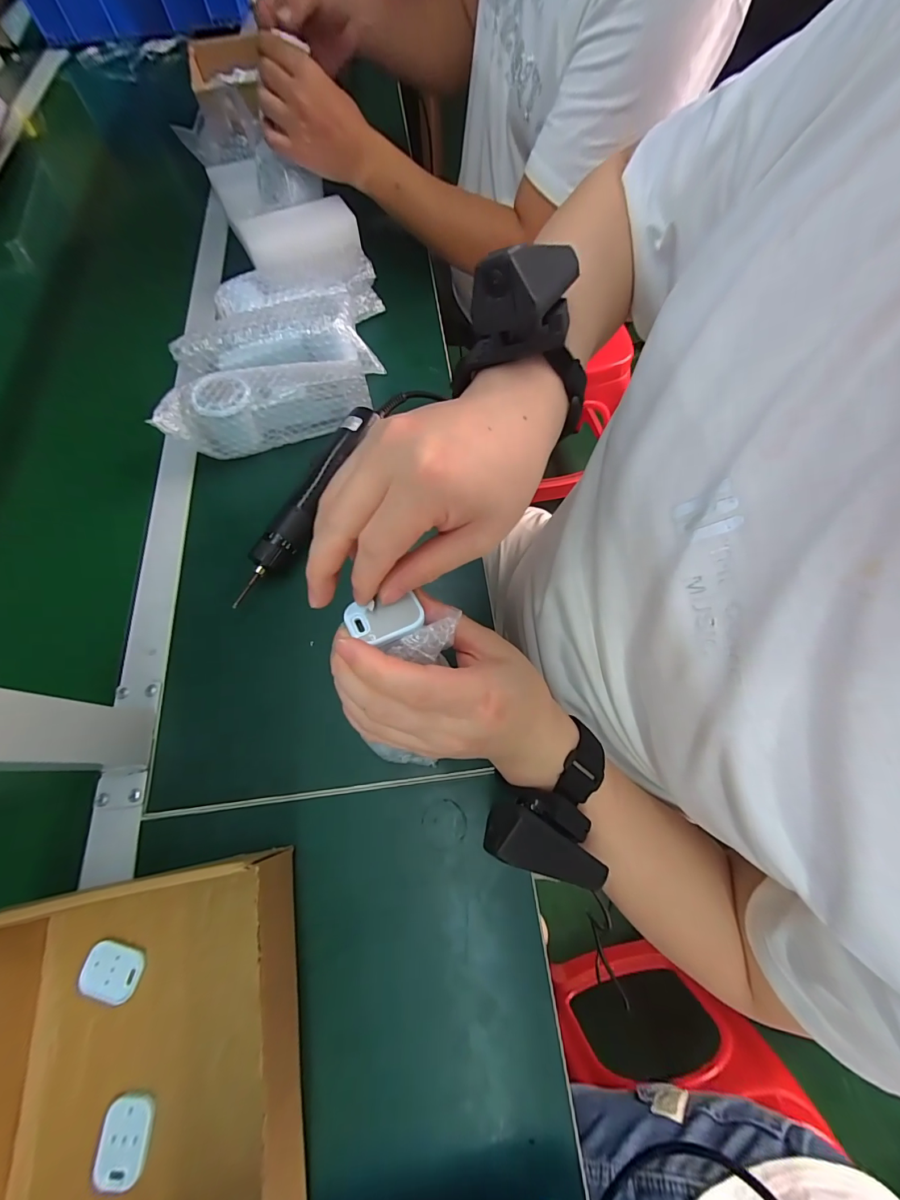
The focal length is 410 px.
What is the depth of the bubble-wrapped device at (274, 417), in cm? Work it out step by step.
Edges: (150, 424), (368, 387)
Real span ≈ 22.9 cm
Span in pixels = √((368 - 150)² + (424 - 387)²) = 221 px
Depth = focal length · real span / span in pixels = 410 · 22.9 / 221 = 42.5 cm
